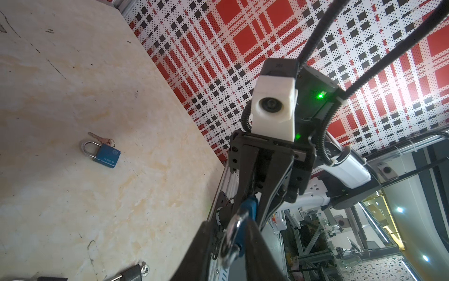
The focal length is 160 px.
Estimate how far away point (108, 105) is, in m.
0.372
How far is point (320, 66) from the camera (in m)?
0.587
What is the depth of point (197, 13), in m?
0.589
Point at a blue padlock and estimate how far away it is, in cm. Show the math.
Position in the image: (108, 154)
Endpoints: (95, 161), (103, 144)
Size in pixels = √((103 − 95)² + (161 − 144)²) = 19 px
Real size ≈ 3.4 cm
Depth = focal length × real size ÷ size in pixels = 160 × 3.4 ÷ 19 = 28.6 cm
